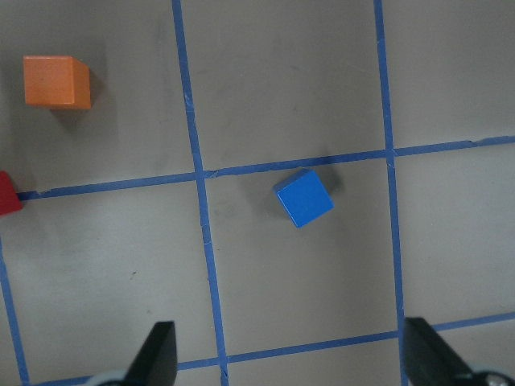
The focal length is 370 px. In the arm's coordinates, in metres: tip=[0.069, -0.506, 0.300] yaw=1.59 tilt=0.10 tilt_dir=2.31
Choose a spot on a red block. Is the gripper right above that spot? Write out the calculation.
Red block: pixel (10, 203)
Spot straight below the gripper: (250, 229)
Offset right in the image ≈ -0.269 m
Offset up in the image ≈ 0.042 m
Image right, in the arm's axes = (cos(yaw), sin(yaw)) = (cos(1.59), sin(1.59)) = (-0.019, 1.000)
Image up, in the arm's axes = (-sin(yaw), cos(yaw)) = (-1.000, -0.019)
Move = offset right · image right + offset up · image up = -0.269 · (-0.019, 1.000) + 0.042 · (-1.000, -0.019) = (-0.037, -0.270) m
Goal = tip + move = (0.069, -0.506) + (-0.037, -0.270) = (0.032, -0.776) m
Length of the move = √((-0.037)² + (-0.270)²) = 0.273 m
Lined up (within 0.02 m)? 0.273 ≥ 0.02, so no
